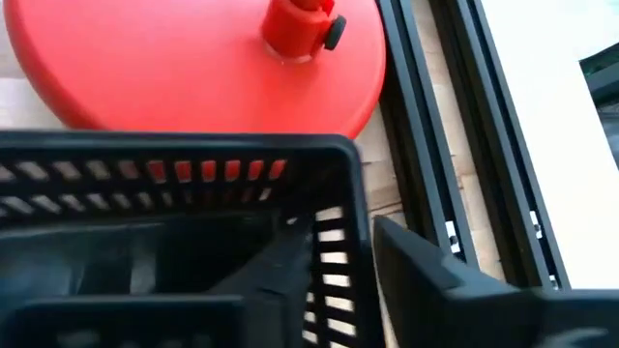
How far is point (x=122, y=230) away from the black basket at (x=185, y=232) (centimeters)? 2.2 cm
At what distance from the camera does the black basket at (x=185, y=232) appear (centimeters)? 12.2 cm
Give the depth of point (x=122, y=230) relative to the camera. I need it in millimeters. 115 mm
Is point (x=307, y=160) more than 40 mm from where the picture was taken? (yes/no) yes
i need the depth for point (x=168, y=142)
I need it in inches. 3.1 in
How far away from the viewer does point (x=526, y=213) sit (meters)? 0.158 m
